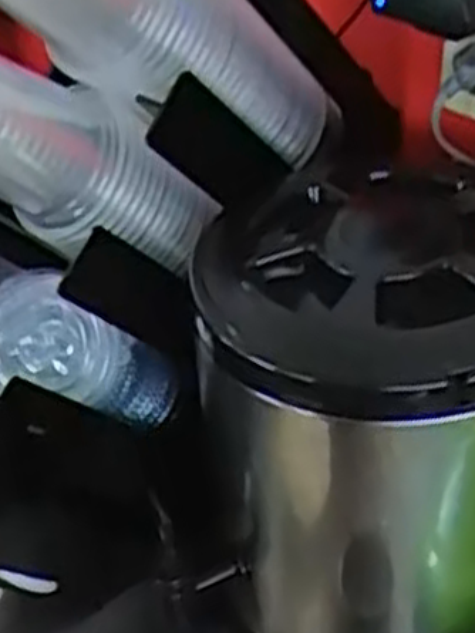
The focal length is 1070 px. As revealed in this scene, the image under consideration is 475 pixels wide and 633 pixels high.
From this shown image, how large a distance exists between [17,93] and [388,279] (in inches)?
8.83

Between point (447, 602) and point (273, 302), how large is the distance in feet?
0.706

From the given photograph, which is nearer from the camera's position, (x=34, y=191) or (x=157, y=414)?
(x=34, y=191)

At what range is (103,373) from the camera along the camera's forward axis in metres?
0.668

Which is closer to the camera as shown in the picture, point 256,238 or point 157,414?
point 256,238

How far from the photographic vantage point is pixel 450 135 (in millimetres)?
665

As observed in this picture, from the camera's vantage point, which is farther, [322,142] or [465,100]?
[322,142]

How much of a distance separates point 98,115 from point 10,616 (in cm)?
36.0

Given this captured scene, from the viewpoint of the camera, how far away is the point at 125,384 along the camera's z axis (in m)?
0.682

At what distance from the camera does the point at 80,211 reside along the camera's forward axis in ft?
2.003

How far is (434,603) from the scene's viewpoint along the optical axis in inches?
25.91

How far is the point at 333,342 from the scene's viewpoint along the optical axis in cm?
55.5

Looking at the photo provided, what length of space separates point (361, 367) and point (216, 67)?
213mm

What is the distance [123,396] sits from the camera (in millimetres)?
683

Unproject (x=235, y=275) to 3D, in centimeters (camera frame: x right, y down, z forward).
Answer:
(-0.1, -2.3, 63.4)

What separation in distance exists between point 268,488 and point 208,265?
146 millimetres

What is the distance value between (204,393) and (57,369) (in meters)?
0.096

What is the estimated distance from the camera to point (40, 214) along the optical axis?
0.629 metres

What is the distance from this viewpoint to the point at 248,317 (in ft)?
2.147

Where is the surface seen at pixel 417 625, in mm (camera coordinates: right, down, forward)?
(114, 194, 662)

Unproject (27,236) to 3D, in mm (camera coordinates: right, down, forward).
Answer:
(-123, -46, 636)
